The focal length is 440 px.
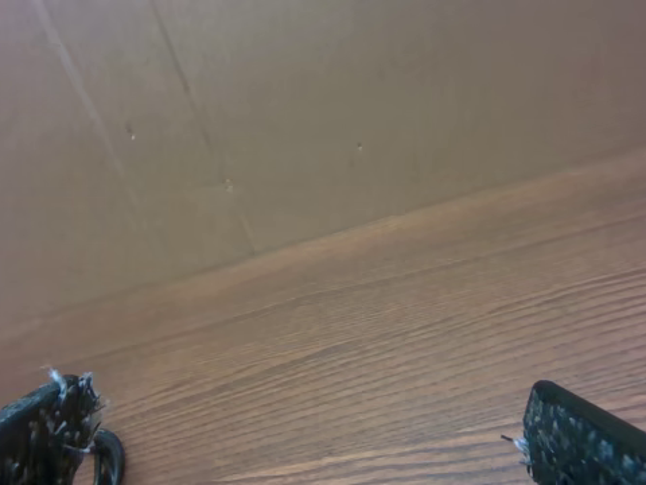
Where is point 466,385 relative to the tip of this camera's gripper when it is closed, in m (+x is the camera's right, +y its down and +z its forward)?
(0.108, 0.072, 0.231)

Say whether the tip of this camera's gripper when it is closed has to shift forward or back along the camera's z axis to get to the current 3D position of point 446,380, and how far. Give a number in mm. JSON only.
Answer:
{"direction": "forward", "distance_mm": 242}

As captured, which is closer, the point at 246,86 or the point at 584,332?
the point at 584,332

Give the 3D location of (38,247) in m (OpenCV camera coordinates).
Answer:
(-0.440, 0.007, 0.662)

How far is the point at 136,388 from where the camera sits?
451 millimetres

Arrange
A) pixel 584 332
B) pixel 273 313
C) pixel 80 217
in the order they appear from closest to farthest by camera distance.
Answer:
pixel 584 332 < pixel 273 313 < pixel 80 217

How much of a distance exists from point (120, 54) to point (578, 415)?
0.621 m

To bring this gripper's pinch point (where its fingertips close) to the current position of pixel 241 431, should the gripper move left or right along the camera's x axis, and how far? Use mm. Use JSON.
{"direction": "left", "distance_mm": 65}

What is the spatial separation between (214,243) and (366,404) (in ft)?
1.289

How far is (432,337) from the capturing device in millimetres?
385

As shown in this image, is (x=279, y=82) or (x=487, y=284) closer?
(x=487, y=284)

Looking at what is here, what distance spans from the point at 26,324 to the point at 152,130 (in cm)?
40.9

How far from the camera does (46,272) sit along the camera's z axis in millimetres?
680

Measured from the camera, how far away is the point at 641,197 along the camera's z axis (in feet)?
1.558

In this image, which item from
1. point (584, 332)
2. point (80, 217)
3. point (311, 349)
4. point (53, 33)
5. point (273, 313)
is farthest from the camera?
point (80, 217)

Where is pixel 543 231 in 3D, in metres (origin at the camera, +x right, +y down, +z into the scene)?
(0.240, -0.012, 0.479)

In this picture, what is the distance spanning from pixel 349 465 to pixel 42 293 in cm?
62.3

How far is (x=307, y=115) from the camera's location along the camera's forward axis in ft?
1.890

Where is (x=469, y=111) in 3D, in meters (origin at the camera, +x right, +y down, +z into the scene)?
(0.190, -0.171, 0.570)

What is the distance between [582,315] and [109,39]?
0.601m

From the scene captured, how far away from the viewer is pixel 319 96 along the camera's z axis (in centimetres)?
56.6

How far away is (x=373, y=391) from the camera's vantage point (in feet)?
1.148

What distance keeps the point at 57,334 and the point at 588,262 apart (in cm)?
68.9

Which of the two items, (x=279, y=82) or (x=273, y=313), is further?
(x=279, y=82)

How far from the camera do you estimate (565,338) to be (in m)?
0.336

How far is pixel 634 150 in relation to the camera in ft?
1.904

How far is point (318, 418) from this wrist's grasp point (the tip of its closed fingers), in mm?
269
